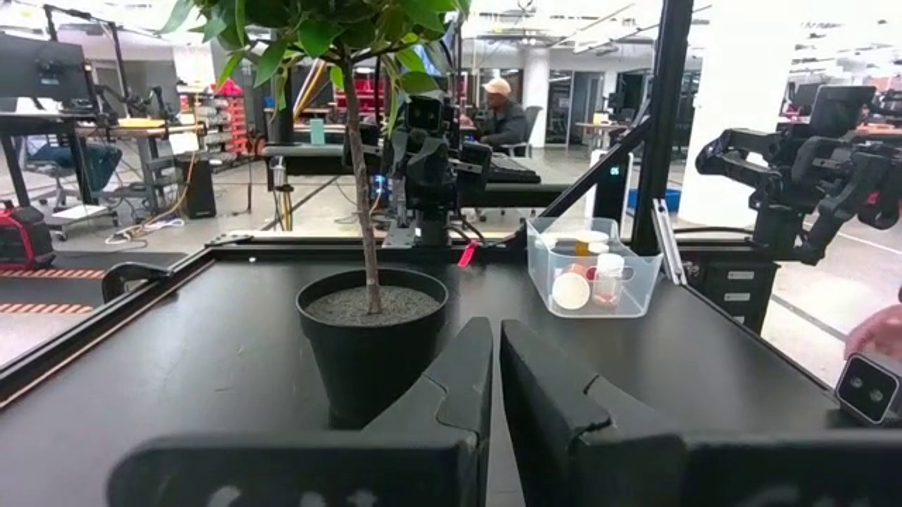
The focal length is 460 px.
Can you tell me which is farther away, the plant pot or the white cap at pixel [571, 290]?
The white cap.
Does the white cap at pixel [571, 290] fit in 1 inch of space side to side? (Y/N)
N.
